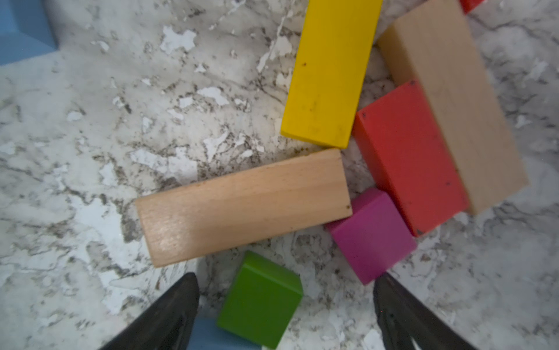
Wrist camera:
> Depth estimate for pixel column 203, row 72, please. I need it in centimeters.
Approximately 9.3cm.
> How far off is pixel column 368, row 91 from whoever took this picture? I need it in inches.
Somewhere near 3.8in.
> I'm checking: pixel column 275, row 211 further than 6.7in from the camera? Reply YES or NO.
NO
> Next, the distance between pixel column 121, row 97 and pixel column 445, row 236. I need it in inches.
7.0in or so.
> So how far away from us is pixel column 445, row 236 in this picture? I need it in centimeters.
Approximately 10.6cm.
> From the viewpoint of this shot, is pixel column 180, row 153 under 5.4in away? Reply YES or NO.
YES
